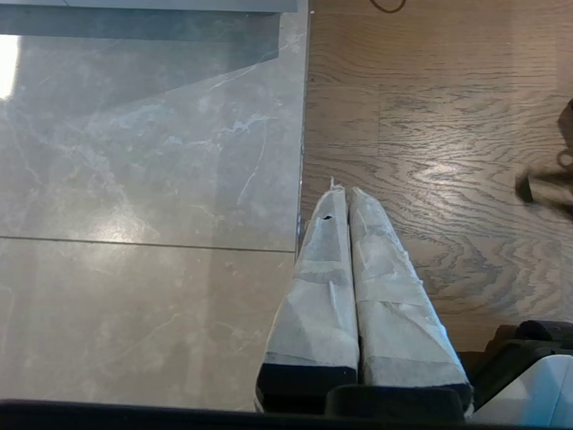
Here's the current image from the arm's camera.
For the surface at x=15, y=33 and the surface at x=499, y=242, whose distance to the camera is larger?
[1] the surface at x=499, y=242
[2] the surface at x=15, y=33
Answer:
[2]
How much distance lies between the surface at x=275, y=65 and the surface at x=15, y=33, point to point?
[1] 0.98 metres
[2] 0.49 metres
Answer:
[2]
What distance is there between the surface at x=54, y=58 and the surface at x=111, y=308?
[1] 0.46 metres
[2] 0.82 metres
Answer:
[1]
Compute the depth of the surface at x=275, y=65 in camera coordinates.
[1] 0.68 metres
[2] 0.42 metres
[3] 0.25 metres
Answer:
[1]
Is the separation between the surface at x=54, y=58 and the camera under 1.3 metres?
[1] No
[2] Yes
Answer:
[2]
